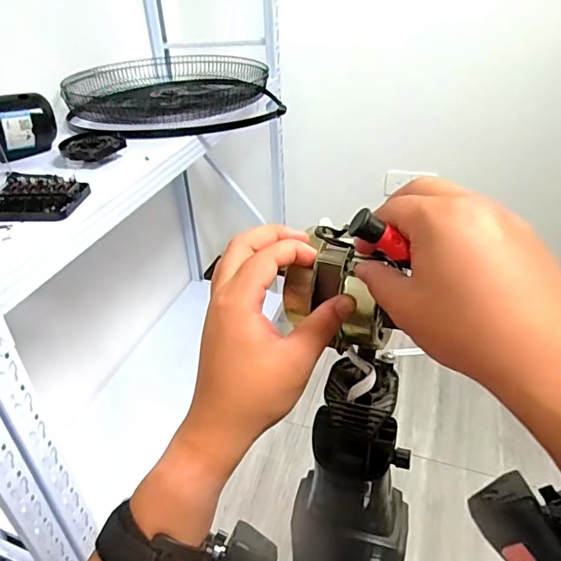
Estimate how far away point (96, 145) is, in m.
0.917
